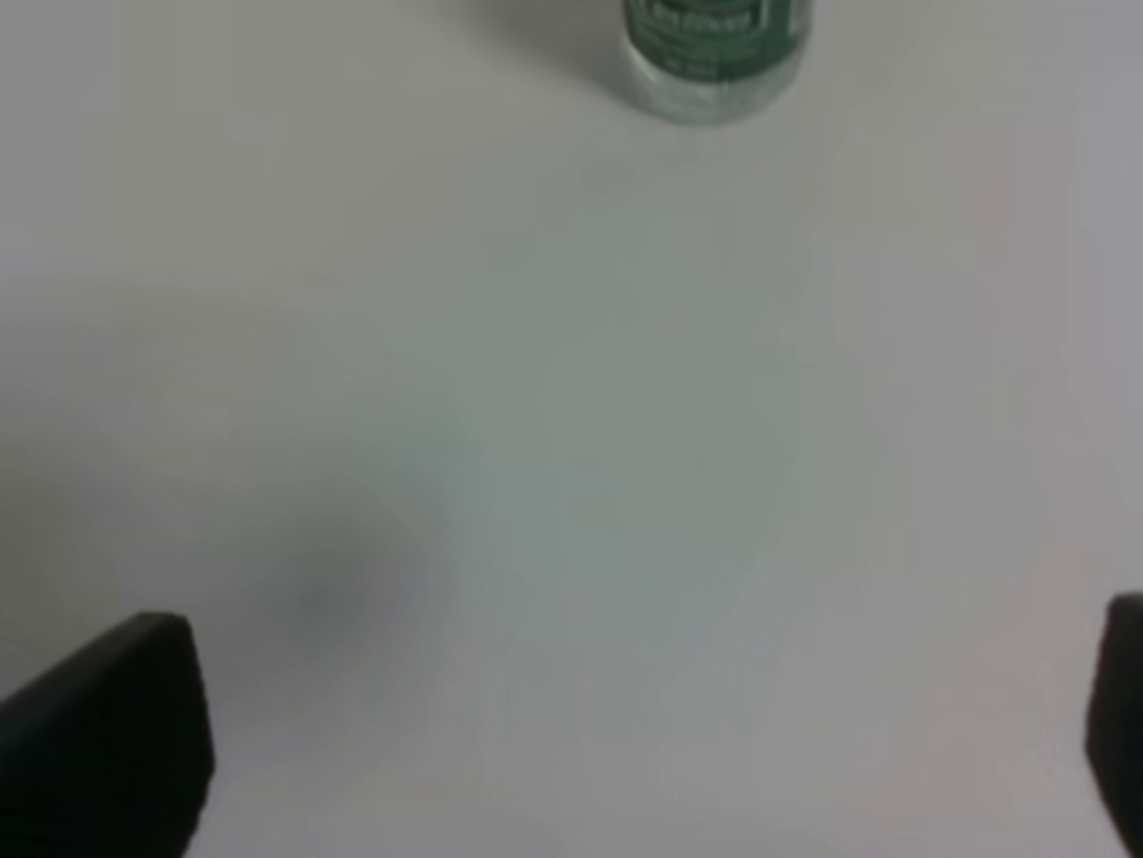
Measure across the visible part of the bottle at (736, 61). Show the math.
Actual size ≈ 4.7 cm
Endpoints: (629, 61), (799, 61)
Size in the image = 799 - 629 = 170 px
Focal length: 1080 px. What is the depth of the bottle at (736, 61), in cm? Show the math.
Depth = focal length × actual size / size in the image = 1080 × 4.7 / 170 = 29.9 cm
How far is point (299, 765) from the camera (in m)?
0.268
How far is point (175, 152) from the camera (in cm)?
33.7
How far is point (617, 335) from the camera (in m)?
0.304
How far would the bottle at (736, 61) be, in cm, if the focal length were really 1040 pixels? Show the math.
Depth = focal length × actual size / size in the image = 1040 × 4.7 / 170 = 28.8 cm
